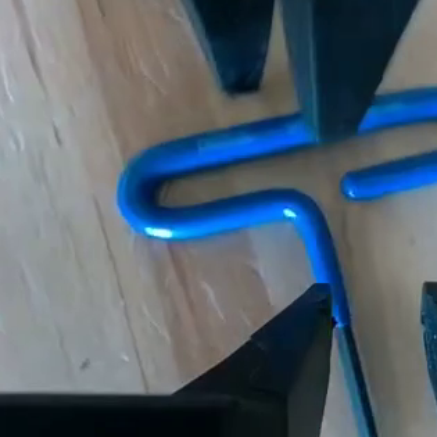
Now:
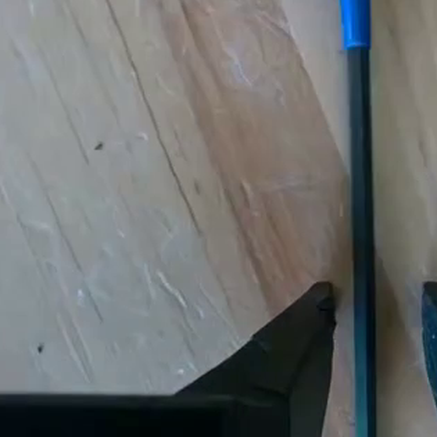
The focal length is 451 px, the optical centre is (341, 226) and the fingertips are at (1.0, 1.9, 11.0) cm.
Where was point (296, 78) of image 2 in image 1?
[260, 307]
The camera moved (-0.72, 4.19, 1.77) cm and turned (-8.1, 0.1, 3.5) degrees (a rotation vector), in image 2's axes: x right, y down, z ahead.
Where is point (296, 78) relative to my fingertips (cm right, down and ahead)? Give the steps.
In image 1: (260, 307)
Lens distortion: small
Corrected for the turn = (260, 307) rotated by (8.1, -0.1, -3.5) degrees = (264, 247)
Shift in y = 247 - 78 = 169 px
Pixels from centre = 247 - 226 = 21 px
Depth = (focal length * move down - pixels from centre * move ahead) / shift = (451 * 4.19 - 21 * 1.77) / 169 = (1889.69 - 37.17) / 169 = 1852.52 / 169 = 11.0 cm
Right of the camera = (x - centre x) * depth / focal length = (296 - 341) * 11.0 / 451 = -1.1 cm
Down from the camera = (y - centre y) * depth / focal length = (78 - 226) * 11.0 / 451 = -3.6 cm
Offset = (right, down, depth) - fingertips = (-1.1, -3.6, 11.0) - (1.0, 1.9, 11.0) = (-2.1, -5.5, 0.0) cm
Between the fingers? no
